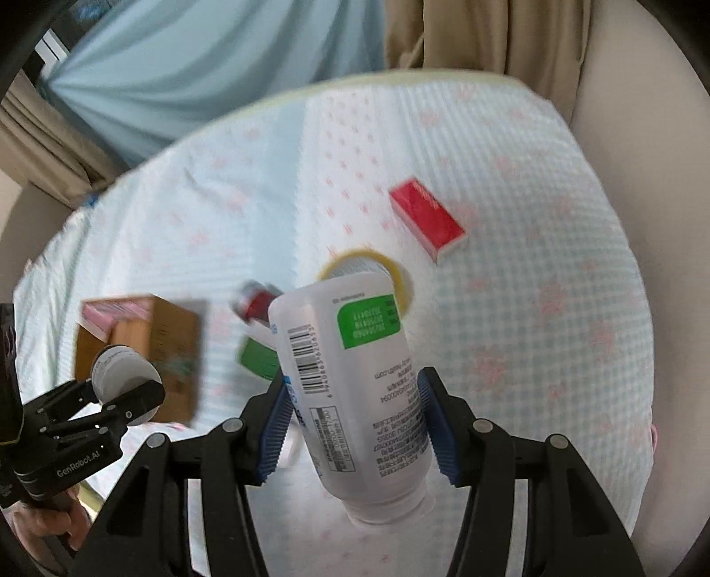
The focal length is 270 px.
<question>Is distance camera to the surface at <307, 484> smaller than 20 centimeters?</question>
<answer>no</answer>
<question>Please report the distance between the lens and the green-labelled jar at <259, 357>. A rough figure will do.</question>
<answer>~28 centimeters</answer>
<question>Which is at less depth: the white bottle at <351, 381> or the surface at <360, 200>?</question>
<answer>the white bottle at <351, 381></answer>
<question>distance camera the surface at <205, 136>
A rough figure will do.</question>
<answer>~56 centimeters</answer>
<question>The surface at <290, 161> vs the surface at <344, 471>: is the first one nearer the camera?</question>
<answer>no</answer>
<question>How long would a straight line from the surface at <494, 351> to the green-labelled jar at <259, 357> be? A rough figure will do.</question>
<answer>~26 centimeters</answer>
<question>Report the point-to-point distance between the white bottle at <351, 381> and the surface at <205, 136>. A rough figure will do.</question>
<answer>~79 centimeters</answer>
